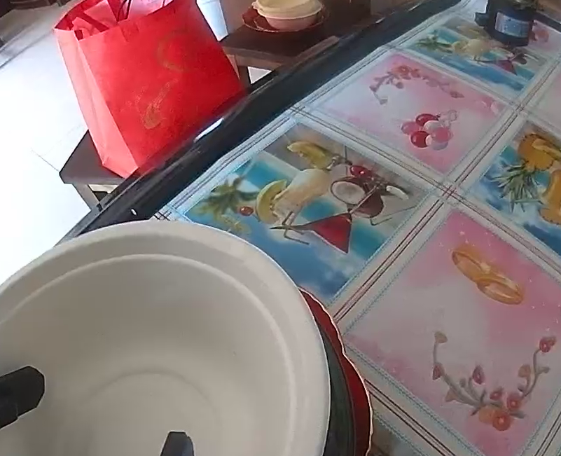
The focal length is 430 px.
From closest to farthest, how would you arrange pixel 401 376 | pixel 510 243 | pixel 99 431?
pixel 99 431 → pixel 401 376 → pixel 510 243

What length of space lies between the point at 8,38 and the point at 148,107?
3.135 metres

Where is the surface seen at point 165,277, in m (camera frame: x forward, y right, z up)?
(0.163, -0.045, -0.018)

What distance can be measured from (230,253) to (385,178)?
18.6cm

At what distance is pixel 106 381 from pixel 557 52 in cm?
56.8

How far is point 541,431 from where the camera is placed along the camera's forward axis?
0.192 meters

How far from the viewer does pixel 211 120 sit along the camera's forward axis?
365mm

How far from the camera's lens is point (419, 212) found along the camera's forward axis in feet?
0.937

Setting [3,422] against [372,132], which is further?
[372,132]

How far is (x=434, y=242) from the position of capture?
0.271 m

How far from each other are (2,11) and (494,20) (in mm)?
4402

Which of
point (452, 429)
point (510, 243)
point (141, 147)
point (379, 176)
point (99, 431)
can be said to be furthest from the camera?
point (141, 147)

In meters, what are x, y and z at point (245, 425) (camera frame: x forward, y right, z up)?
(0.145, -0.012, -0.071)

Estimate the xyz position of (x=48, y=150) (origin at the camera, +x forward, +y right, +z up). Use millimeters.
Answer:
(1604, -942, 368)

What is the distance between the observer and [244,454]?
0.452 ft

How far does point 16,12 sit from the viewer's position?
3122mm

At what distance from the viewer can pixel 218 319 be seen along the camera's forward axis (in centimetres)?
15.8

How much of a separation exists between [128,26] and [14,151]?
1541mm

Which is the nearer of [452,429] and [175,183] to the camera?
[452,429]

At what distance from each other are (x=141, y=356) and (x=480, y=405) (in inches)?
7.09

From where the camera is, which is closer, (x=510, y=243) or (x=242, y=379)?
(x=242, y=379)

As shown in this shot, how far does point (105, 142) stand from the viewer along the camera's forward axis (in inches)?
26.19

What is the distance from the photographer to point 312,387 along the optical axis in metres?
0.115
